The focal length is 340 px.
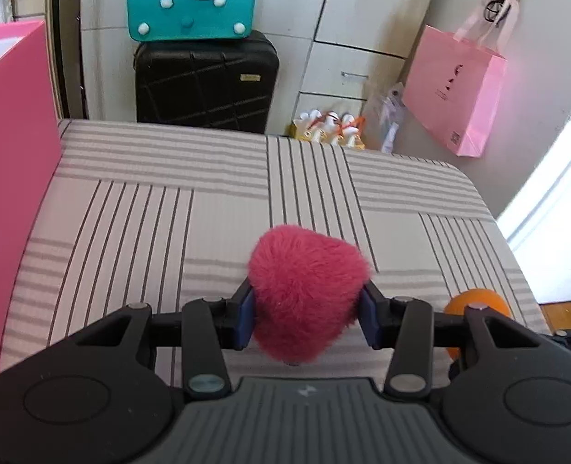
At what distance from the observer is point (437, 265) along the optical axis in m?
0.244

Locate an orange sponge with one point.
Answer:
(483, 295)

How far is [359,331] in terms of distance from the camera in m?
0.196

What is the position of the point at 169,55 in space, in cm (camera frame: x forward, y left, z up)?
(67.4, 27.0, 39.3)

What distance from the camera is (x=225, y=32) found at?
0.702 meters

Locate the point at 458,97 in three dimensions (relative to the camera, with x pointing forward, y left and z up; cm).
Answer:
(69.9, -41.1, 31.6)

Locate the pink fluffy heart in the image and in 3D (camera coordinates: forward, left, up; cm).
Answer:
(305, 289), at (13.7, -0.8, -2.3)

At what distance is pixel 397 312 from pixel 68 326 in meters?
0.166

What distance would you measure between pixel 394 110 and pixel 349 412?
1.122m

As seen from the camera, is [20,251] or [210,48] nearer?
[20,251]

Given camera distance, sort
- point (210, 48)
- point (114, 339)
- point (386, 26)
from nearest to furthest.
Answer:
point (114, 339)
point (210, 48)
point (386, 26)

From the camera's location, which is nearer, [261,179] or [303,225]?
[303,225]

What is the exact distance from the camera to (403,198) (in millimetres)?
287

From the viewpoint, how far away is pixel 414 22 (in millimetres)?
908

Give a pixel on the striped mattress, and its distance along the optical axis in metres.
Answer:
(221, 206), 0.236 metres

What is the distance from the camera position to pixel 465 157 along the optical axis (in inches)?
30.81

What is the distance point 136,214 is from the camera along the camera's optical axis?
21.6 centimetres

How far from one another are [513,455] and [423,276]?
208 millimetres

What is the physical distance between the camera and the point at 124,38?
0.790 meters

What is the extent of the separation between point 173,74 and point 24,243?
655 mm
